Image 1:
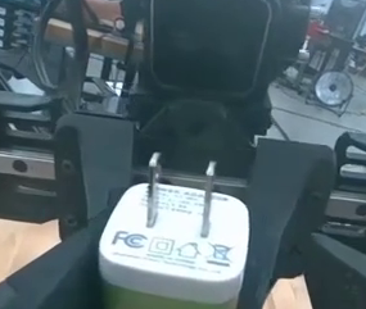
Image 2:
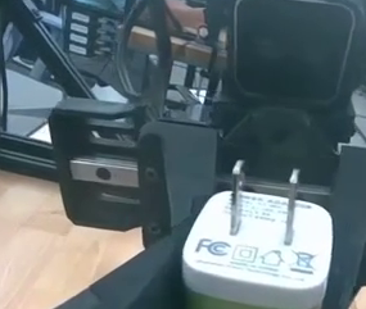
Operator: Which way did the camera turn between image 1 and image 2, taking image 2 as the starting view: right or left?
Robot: Right.
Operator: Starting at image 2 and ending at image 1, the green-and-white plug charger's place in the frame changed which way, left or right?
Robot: Left.
